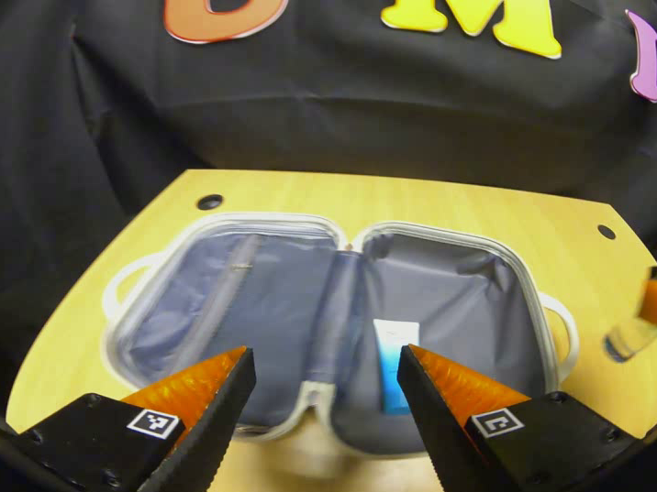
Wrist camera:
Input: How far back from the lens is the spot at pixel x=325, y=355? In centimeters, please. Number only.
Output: 20.9
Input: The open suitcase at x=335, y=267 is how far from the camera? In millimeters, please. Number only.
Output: 290
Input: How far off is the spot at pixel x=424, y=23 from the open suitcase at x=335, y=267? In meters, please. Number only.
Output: 0.464
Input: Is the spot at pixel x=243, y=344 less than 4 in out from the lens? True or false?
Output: false
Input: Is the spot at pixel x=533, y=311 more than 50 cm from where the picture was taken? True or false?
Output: false
